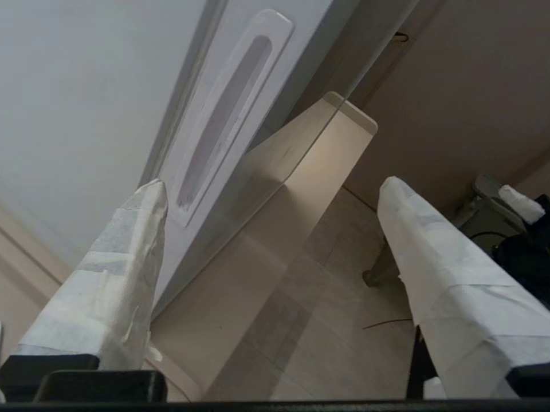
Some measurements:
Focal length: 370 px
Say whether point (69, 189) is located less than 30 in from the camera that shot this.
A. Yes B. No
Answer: A
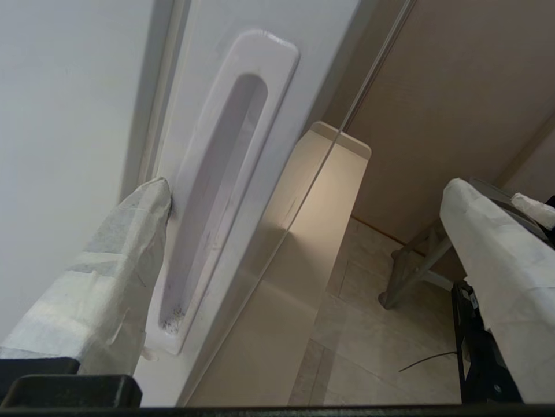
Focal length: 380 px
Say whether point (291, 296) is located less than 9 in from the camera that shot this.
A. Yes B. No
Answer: B
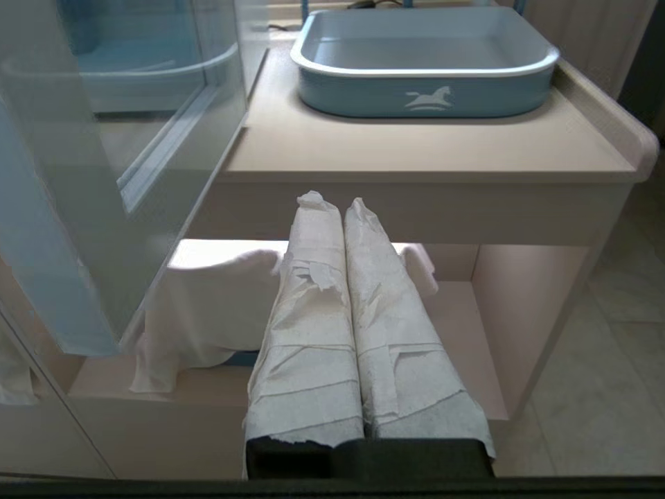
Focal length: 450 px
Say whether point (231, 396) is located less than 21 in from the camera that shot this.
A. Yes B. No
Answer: B
